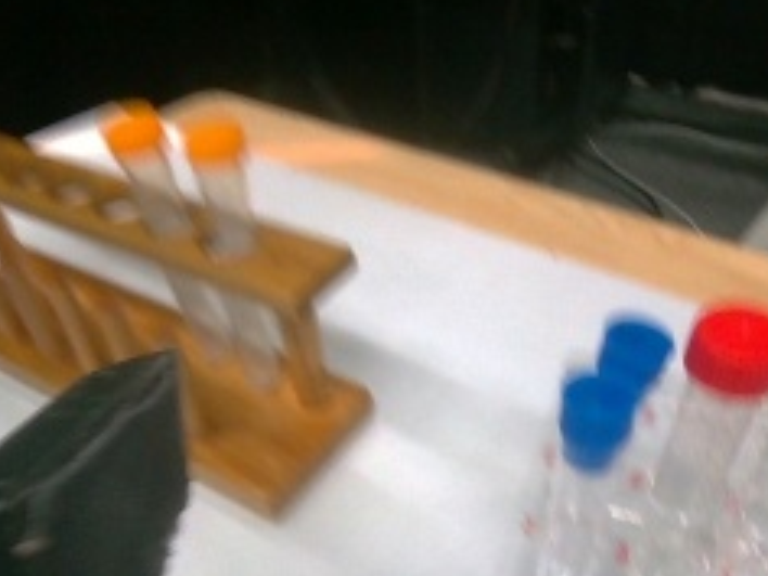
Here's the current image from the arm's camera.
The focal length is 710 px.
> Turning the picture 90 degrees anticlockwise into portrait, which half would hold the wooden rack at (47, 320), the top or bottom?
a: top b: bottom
b
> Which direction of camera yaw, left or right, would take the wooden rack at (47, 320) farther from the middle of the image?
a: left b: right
b
